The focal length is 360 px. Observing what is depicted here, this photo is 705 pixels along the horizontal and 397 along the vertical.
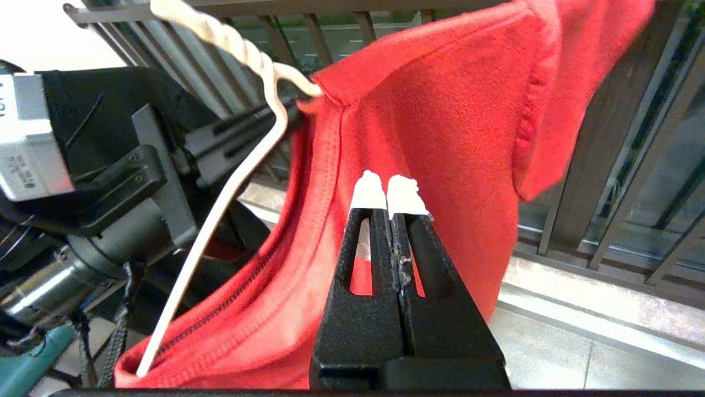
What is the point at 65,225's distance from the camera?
0.197 m

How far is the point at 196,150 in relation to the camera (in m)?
0.214

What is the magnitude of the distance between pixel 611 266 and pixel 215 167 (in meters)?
1.110

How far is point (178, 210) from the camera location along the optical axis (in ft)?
0.641

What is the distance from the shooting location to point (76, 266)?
216 mm

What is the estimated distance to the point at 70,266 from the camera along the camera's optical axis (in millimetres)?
216

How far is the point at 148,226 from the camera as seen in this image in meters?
0.213

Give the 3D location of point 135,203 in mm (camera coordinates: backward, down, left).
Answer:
(-206, 3, 128)

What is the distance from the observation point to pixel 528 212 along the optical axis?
3.053 feet

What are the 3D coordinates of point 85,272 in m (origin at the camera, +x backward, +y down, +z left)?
(-0.217, 0.046, 0.166)

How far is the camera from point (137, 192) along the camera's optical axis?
0.661 feet

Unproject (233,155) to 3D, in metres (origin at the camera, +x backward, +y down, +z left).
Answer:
(-0.207, -0.025, 0.070)

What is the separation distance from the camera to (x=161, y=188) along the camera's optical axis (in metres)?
0.204
